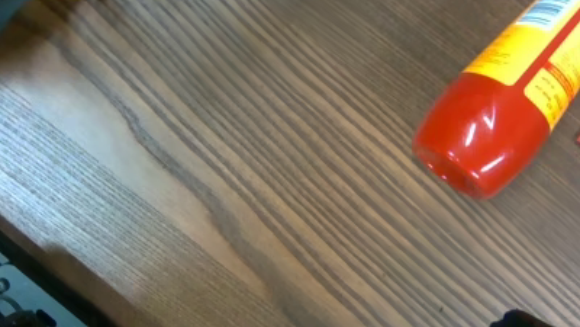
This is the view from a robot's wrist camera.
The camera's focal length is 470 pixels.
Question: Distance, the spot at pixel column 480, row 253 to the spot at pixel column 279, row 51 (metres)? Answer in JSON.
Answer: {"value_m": 0.189}

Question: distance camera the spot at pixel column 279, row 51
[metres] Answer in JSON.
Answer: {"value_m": 0.308}

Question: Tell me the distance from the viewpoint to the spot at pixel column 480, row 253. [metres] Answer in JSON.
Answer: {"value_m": 0.316}

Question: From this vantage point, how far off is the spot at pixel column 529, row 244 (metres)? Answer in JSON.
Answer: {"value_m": 0.315}

